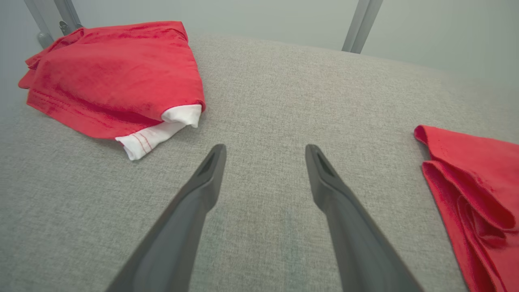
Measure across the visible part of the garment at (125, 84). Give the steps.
Physical span ≈ 15.7 cm
Edges: (56, 119), (191, 52)
Apparent span = √((191 − 56)² + (119 − 52)²) = 151 px
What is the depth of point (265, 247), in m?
0.128
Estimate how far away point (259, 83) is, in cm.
24.7
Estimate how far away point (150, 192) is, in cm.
14.5
